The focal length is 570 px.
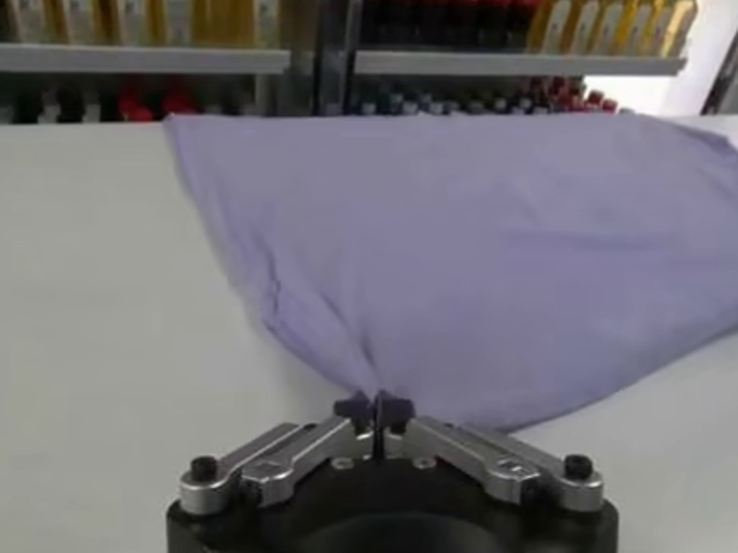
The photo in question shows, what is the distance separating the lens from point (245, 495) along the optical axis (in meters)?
0.16

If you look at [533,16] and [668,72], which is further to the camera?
[668,72]

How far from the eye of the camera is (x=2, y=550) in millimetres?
171

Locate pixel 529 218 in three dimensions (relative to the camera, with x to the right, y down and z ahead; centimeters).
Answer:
(11.5, -4.2, 41.1)

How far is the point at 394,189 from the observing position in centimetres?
42.1

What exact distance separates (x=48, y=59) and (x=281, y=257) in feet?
2.40

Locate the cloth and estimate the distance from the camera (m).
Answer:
(509,238), 0.383 m

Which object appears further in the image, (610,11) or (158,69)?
(610,11)

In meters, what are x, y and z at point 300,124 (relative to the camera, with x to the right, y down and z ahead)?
(-0.062, -0.135, 0.499)

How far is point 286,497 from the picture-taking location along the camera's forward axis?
0.538 ft

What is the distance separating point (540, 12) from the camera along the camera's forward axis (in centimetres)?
117.2

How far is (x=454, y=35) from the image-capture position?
1110 millimetres

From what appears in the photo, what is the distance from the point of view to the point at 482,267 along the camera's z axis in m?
0.35

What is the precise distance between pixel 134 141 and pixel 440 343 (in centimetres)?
29.2

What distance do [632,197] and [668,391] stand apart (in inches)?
9.21

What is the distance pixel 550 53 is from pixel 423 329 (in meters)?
1.11

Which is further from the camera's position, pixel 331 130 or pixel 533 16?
pixel 533 16

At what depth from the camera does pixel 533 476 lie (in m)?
0.17
